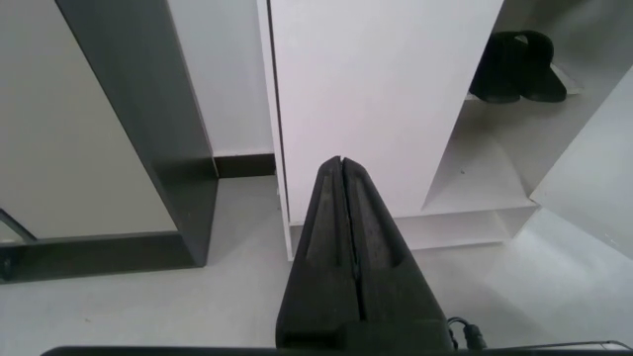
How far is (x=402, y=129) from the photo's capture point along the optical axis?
42.7 centimetres

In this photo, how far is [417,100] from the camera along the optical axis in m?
0.395

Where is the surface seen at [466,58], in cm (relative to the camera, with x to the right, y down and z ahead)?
(17.0, -13.9, 36.2)

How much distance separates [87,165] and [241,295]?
1.103 feet

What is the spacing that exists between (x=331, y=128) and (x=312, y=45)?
0.110 meters

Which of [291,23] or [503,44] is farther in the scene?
[503,44]

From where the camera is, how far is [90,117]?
1.203ft

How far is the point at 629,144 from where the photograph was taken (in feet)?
1.456

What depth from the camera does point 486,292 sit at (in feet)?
2.039

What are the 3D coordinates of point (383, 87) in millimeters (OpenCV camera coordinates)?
(80, -111, 377)

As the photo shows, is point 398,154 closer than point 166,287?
Yes

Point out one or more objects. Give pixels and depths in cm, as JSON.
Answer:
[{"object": "black slippers", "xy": [520, 69], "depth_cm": 48.7}]

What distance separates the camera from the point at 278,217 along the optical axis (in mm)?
721

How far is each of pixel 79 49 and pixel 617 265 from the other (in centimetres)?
96.8

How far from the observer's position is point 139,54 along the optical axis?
0.416 metres

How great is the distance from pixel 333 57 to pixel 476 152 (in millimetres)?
460

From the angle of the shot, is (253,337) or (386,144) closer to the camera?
(386,144)

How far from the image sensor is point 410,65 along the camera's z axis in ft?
1.183
